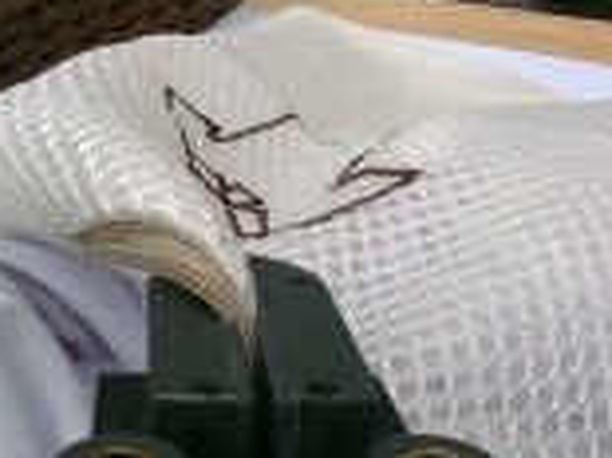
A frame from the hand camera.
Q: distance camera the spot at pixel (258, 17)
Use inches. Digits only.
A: 19.0
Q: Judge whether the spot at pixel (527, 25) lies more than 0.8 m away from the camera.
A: No
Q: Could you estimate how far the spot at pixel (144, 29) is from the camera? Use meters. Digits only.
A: 0.424
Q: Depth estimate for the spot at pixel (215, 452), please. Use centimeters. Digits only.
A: 7.8
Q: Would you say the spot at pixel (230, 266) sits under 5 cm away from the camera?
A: No
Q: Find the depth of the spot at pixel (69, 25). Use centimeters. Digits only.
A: 37.6
